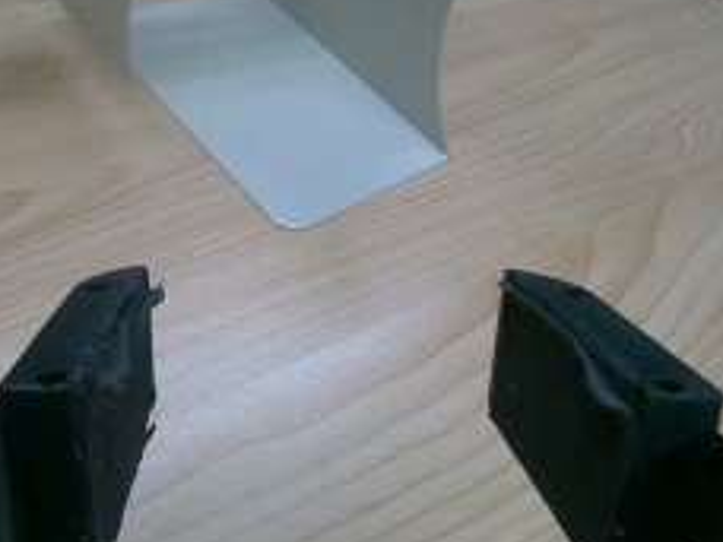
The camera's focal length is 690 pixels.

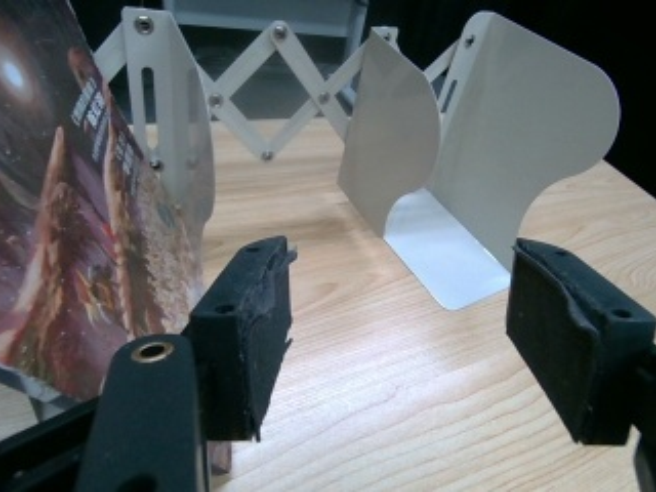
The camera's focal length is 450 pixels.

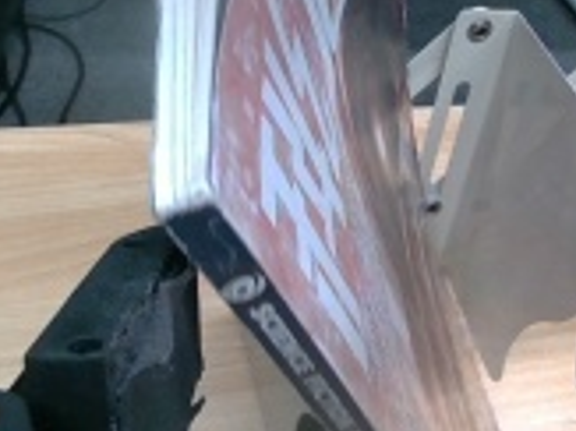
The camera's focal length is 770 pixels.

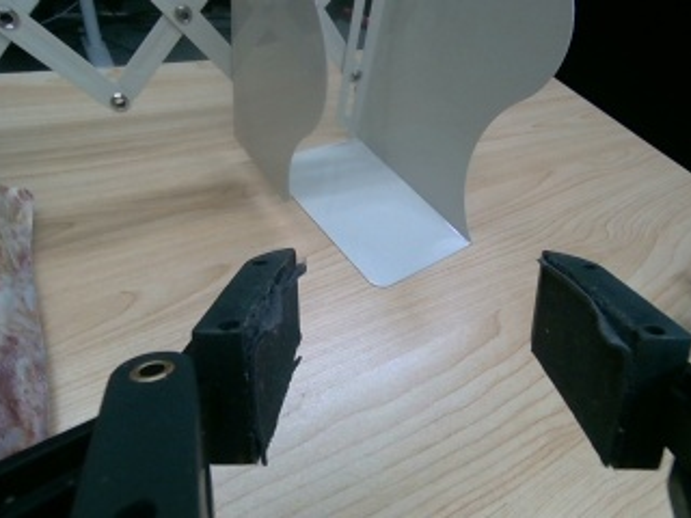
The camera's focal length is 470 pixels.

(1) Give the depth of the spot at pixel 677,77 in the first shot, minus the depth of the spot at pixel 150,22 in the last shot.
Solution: -138.1 centimeters
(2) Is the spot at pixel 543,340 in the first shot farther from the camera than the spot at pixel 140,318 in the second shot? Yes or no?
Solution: no
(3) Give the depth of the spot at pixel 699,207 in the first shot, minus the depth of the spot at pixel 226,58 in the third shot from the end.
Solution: -164.4 centimeters
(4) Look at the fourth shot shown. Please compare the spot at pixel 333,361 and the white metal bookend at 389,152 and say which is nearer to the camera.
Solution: the spot at pixel 333,361
